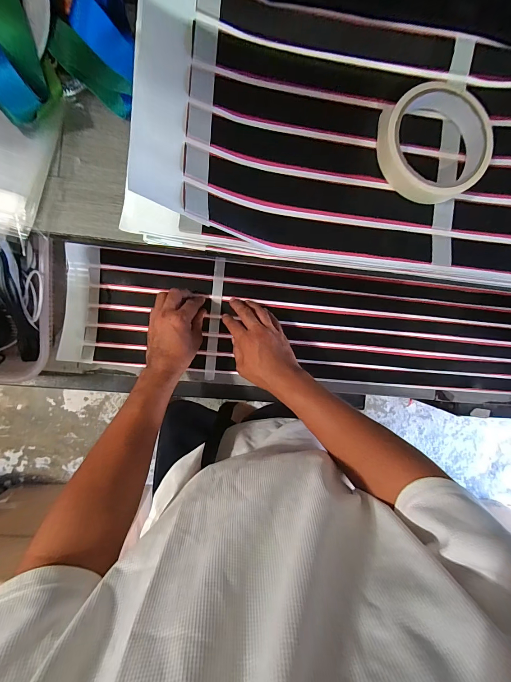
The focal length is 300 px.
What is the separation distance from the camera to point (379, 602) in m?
0.221

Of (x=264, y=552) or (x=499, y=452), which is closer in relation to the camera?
(x=264, y=552)

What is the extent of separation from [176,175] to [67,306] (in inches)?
16.67

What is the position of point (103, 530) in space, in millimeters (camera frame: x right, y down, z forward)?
(-157, 195, 307)

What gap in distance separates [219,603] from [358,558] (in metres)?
0.123

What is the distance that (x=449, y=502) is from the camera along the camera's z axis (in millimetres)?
277

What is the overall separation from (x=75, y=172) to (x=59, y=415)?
4.461 feet

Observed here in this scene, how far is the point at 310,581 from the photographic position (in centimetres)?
21.8

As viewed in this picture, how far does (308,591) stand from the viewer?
0.696 ft

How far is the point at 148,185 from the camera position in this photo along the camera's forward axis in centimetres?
19.8

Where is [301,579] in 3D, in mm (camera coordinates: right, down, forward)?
(33, 170, 216)

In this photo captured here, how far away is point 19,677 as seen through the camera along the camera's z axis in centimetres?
20.1

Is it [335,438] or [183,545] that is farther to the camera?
[335,438]

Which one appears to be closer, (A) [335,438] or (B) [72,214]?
(B) [72,214]

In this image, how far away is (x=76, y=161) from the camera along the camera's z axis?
0.253 metres

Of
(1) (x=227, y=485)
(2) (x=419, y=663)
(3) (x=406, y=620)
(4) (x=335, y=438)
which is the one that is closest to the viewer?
(2) (x=419, y=663)

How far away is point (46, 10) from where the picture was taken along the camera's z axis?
218mm

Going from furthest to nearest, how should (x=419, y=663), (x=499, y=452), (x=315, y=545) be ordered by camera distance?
(x=499, y=452) > (x=315, y=545) > (x=419, y=663)

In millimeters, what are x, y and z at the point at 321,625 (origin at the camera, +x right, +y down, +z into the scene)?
(44, 190, 202)

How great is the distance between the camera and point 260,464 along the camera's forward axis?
367 millimetres

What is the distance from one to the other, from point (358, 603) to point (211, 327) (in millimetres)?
431

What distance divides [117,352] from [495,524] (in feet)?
1.833

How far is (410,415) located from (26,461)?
1.784m
